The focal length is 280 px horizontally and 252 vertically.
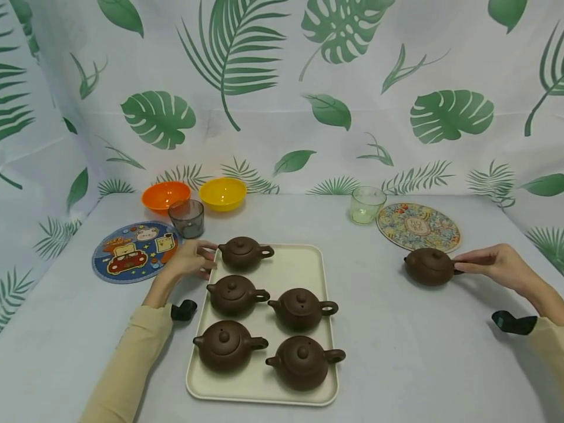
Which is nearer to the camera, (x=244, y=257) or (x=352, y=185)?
(x=244, y=257)

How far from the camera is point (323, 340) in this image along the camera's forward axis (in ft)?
1.477

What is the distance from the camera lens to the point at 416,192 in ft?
2.476

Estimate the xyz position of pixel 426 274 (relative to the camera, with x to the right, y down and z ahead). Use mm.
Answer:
(259, 125, 525)

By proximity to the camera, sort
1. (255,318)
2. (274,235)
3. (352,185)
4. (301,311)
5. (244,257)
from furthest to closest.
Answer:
(352,185), (274,235), (244,257), (255,318), (301,311)

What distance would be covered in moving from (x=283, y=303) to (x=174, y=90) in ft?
1.567

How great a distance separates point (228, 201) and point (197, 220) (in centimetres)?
12.6

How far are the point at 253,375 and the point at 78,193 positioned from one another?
1.811 feet

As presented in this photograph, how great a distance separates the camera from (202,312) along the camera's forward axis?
0.479m

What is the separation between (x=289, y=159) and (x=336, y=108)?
0.530 feet

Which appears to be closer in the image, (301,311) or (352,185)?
(301,311)

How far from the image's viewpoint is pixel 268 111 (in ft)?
1.839

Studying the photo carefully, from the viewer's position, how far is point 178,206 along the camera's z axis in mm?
616

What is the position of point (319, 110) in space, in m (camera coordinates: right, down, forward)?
(0.072, -0.216, 0.556)

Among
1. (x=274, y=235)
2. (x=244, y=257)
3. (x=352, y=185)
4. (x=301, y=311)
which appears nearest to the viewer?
(x=301, y=311)

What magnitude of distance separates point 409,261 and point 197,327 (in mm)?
391

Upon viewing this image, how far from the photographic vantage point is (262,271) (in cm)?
55.4

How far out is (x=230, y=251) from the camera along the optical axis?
1.750 feet

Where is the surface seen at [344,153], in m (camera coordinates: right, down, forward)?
(0.139, -0.145, 0.647)

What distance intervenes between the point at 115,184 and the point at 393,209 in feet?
2.329

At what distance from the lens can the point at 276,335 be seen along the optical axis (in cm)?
45.7

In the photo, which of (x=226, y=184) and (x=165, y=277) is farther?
(x=226, y=184)

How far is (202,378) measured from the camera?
0.401 meters
